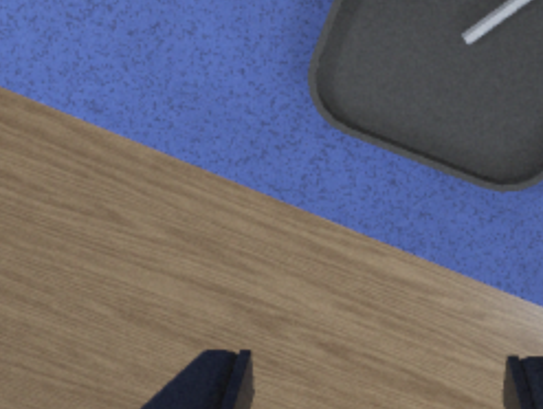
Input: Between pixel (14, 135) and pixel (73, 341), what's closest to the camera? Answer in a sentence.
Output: When pixel (14, 135) and pixel (73, 341) are compared by distance to the camera, the closer is pixel (14, 135).
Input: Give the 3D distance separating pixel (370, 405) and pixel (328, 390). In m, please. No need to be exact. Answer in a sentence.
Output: In the real scene, pixel (370, 405) and pixel (328, 390) are separated by 0.1 meters, point to point.
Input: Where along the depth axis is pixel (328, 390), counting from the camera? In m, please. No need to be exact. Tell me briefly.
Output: The distance from the camera to pixel (328, 390) is 1.5 meters.
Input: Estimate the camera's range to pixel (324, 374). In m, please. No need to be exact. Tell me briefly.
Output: Pixel (324, 374) is at a depth of 1.4 meters.
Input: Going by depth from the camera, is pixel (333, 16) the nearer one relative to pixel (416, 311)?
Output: yes
